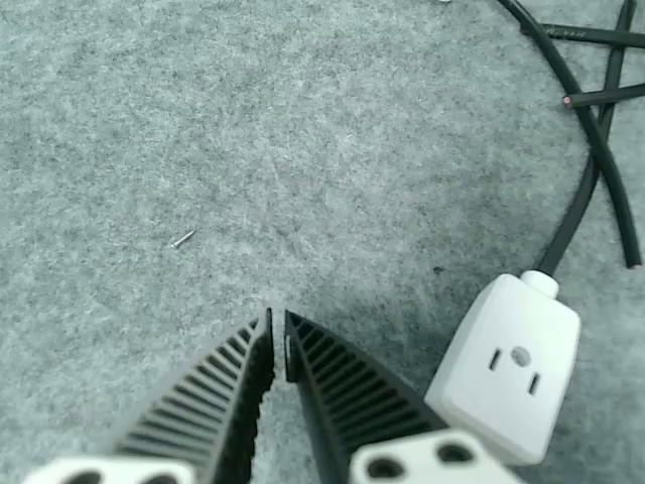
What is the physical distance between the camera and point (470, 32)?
16.7cm

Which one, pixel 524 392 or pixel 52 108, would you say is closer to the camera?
pixel 524 392

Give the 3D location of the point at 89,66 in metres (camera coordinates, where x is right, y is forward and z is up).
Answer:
(-0.080, 0.164, 0.061)

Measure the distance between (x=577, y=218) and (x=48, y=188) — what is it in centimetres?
17.4

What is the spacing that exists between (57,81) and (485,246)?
15.8cm

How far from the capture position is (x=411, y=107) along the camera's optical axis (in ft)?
0.52

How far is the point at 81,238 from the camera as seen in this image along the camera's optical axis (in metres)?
0.15

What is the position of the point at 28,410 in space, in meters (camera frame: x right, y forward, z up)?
(-0.082, 0.133, -0.050)

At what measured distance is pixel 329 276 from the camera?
143 millimetres

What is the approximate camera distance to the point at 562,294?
5.79 inches

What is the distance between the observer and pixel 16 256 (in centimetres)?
14.5

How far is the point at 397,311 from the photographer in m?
0.14

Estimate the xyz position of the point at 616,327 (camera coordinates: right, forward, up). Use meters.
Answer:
(0.096, 0.146, -0.028)

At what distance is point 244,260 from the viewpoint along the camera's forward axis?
5.61 inches

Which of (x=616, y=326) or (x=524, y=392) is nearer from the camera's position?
(x=524, y=392)

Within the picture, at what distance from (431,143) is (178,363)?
4.25 inches

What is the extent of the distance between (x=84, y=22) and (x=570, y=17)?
180mm

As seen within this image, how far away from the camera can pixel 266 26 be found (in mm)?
168

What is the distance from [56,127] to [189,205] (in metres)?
0.06

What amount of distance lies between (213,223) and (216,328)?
0.03 meters
